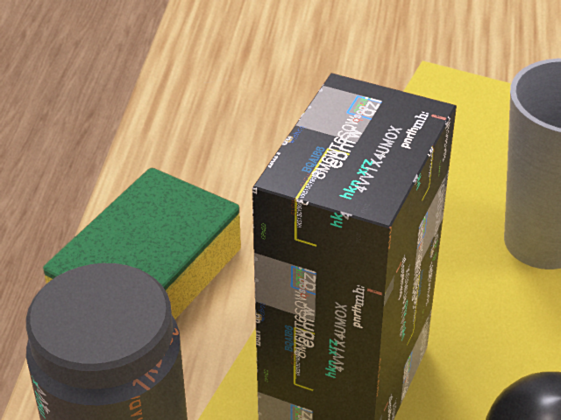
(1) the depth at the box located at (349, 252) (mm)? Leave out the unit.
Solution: 507
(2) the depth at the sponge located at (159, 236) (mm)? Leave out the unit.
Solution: 676
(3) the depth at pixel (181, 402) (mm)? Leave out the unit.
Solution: 513
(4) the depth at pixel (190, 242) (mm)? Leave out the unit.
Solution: 673
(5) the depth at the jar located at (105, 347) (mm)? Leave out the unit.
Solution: 469
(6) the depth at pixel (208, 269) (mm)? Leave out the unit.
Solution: 689
